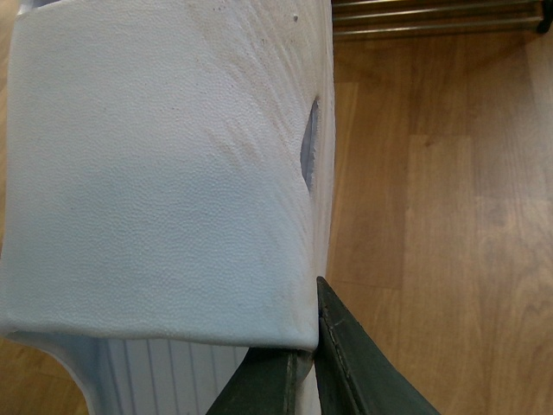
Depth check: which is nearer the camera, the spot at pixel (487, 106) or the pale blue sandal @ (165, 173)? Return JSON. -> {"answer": "pale blue sandal @ (165, 173)"}
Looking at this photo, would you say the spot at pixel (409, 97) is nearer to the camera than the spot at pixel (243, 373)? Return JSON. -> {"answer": false}
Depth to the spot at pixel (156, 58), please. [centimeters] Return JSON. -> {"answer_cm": 6.8}
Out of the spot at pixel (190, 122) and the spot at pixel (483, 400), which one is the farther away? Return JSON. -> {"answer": "spot at pixel (483, 400)"}
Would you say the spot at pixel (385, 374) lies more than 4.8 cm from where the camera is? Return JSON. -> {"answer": true}
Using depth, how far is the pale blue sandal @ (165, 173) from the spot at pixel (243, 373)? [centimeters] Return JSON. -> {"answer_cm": 4.0}
